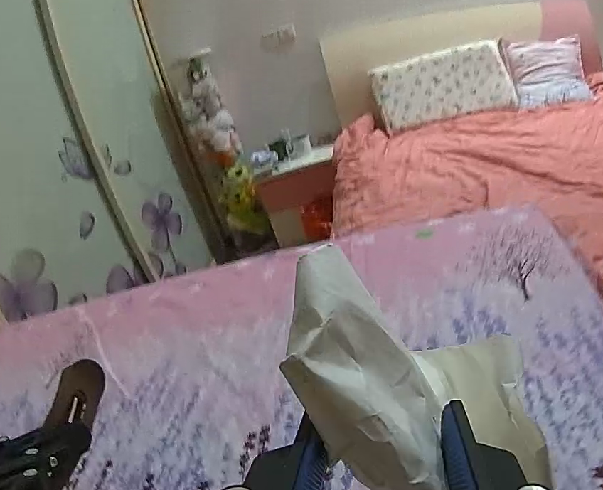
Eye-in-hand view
closer to camera: the spot at pixel <427, 343> or the spot at pixel <531, 208>? Reply in plain English.
It's the spot at pixel <427, 343>.
Estimate depth: the spot at pixel <75, 325>. A rough figure will do. Reply in plain English.
The spot at pixel <75, 325> sits about 61 cm away.
So how far is the spot at pixel <531, 208> from the spot at pixel <75, 325>? A rough figure will do. Reply in plain English.
Around 66 cm.
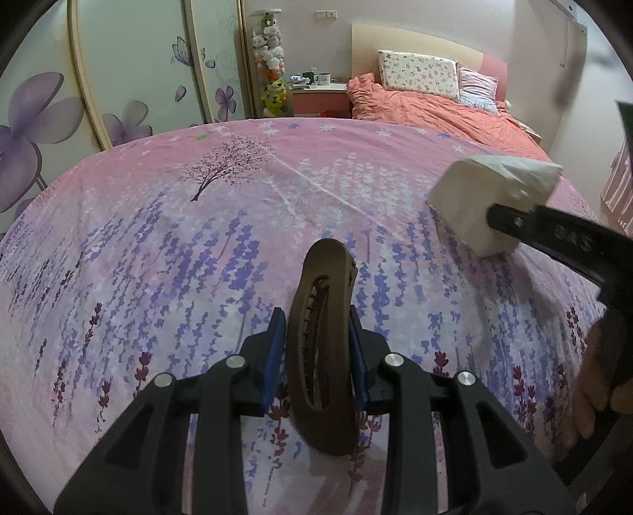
closer to camera: the spot at pixel <123, 145> or the spot at pixel <394, 281>? Reply in plain English.
It's the spot at pixel <394, 281>.
Estimate depth: the spot at pixel <279, 271>. A rough figure will do. Reply in plain English.
The spot at pixel <279, 271> sits about 15 cm away.
So how far is the spot at pixel <279, 271> from the spot at pixel <123, 145>? A rough figure will do. Reply in plain English.
Around 51 cm.
